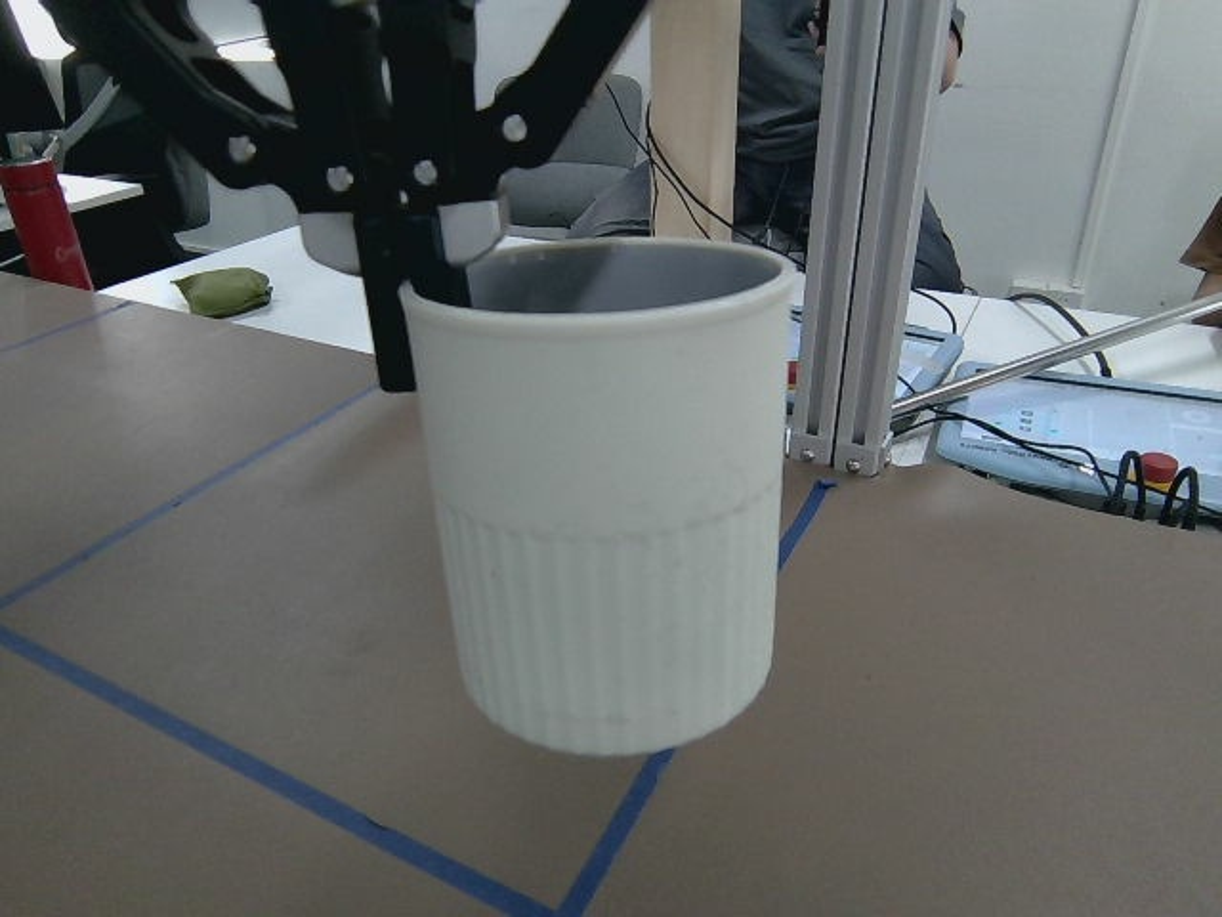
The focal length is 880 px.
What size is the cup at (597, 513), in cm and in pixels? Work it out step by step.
Actual span ~ 13.2 cm
Edges: (597, 241), (597, 753)
Span in the image = 753 - 241 = 512 px
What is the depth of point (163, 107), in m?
0.173
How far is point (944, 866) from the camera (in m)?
0.357
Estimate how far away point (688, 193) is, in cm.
125.2
